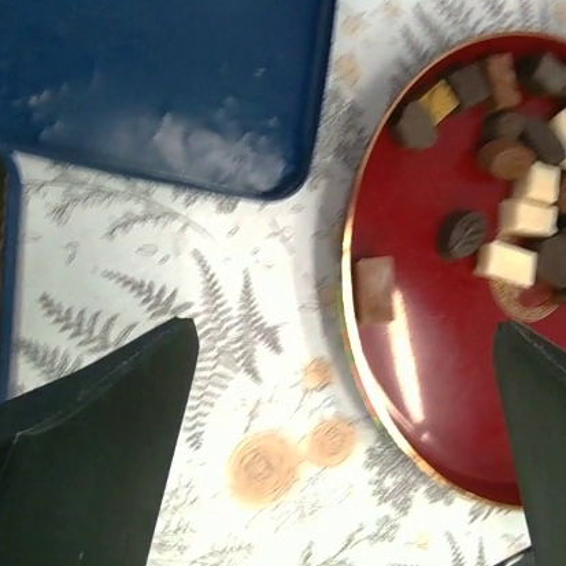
1. To centre the red plate at [421, 357] by trimming the frame, which side should I trim, right or left?
left
2. Would the NumPy slice img[:, :img.shape[1] // 2] include the part of the red plate at [421, 357]?
no
3. In a list sorted by decreasing x-coordinate, would an object exactly at the image centre come after or before the tray at [110, 40]?
before
